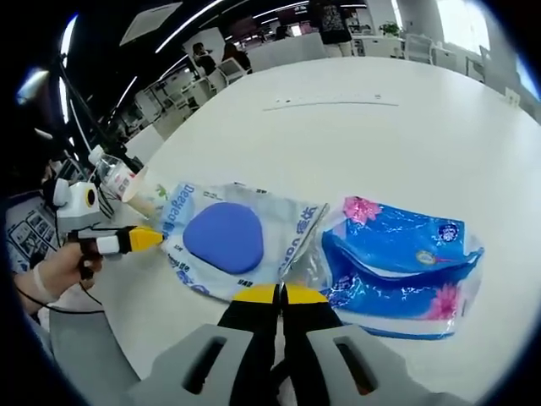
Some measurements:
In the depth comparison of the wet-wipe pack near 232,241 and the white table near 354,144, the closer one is the wet-wipe pack.
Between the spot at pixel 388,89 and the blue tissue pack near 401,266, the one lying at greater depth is the spot at pixel 388,89.
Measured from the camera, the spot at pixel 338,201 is 17.0 centimeters away.
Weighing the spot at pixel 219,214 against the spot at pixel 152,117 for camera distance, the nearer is the spot at pixel 219,214.
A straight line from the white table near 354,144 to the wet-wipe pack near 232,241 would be 18.9 centimeters long.
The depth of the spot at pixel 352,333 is 5.2 centimeters.
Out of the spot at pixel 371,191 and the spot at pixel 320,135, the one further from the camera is the spot at pixel 320,135.
